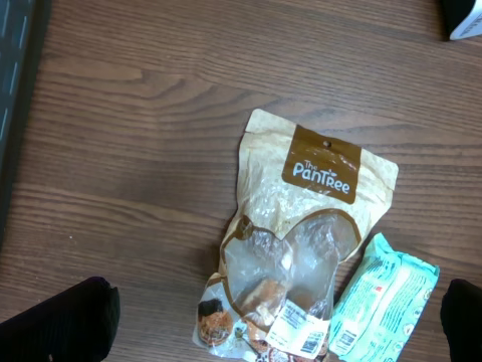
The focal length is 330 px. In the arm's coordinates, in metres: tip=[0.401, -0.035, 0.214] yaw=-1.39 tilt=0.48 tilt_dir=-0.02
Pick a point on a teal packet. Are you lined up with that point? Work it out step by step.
Teal packet: at (380, 307)
Spot straight below the gripper: (246, 222)
Gap right in the image ≈ 0.126 m
Gap up in the image ≈ -0.080 m
Image right, in the arm's axes = (cos(yaw), sin(yaw)) = (cos(-1.39), sin(-1.39)) = (0.180, -0.984)
Image up, in the arm's axes = (-sin(yaw), cos(yaw)) = (0.984, 0.180)
Move = gap right × image right + gap up × image up = 0.126 × (0.180, -0.984) + (-0.080) × (0.984, 0.180) = (-0.056, -0.138) m
Goal = tip + move = (0.401, -0.035) + (-0.056, -0.138) = (0.345, -0.173) m
Length of the move = √((-0.056)² + (-0.138)²) = 0.149 m
Lined up (within 0.02 m)? 0.149 ≥ 0.02, so no
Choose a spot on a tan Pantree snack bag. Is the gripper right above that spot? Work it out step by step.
Tan Pantree snack bag: at (316, 184)
Spot straight below the gripper: (246, 222)
Gap right in the image ≈ 0.060 m
Gap up in the image ≈ 0.034 m
Image right, in the arm's axes = (cos(yaw), sin(yaw)) = (cos(-1.39), sin(-1.39)) = (0.180, -0.984)
Image up, in the arm's axes = (-sin(yaw), cos(yaw)) = (0.984, 0.180)
Move = gap right × image right + gap up × image up = 0.060 × (0.180, -0.984) + 0.034 × (0.984, 0.180) = (0.044, -0.053) m
Goal = tip + move = (0.401, -0.035) + (0.044, -0.053) = (0.445, -0.088) m
Length of the move = √(0.044² + (-0.053)²) = 0.069 m
Lined up (within 0.02 m)? 0.069 ≥ 0.02, so no
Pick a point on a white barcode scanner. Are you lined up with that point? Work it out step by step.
White barcode scanner: at (475, 16)
Spot straight below the gripper: (246, 222)
Gap right in the image ≈ 0.199 m
Gap up in the image ≈ 0.184 m
Image right, in the arm's axes = (cos(yaw), sin(yaw)) = (cos(-1.39), sin(-1.39)) = (0.180, -0.984)
Image up, in the arm's axes = (-sin(yaw), cos(yaw)) = (0.984, 0.180)
Move = gap right × image right + gap up × image up = 0.199 × (0.180, -0.984) + 0.184 × (0.984, 0.180) = (0.217, -0.163) m
Goal = tip + move = (0.401, -0.035) + (0.217, -0.163) = (0.618, -0.198) m
Length of the move = √(0.217² + (-0.163)²) = 0.271 m
Lined up (within 0.02 m)? 0.271 ≥ 0.02, so no
